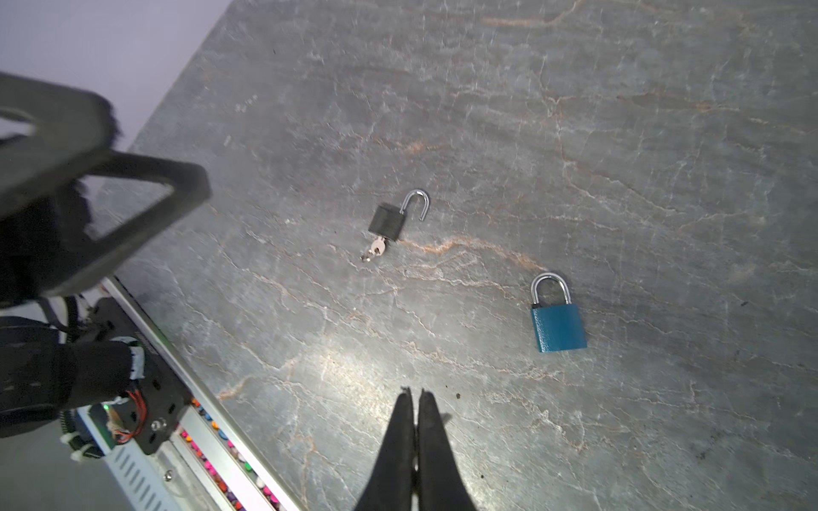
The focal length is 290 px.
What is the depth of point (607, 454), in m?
0.23
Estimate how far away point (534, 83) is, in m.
0.31
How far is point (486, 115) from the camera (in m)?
0.32
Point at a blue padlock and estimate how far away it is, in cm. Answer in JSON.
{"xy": [558, 323], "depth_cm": 24.2}
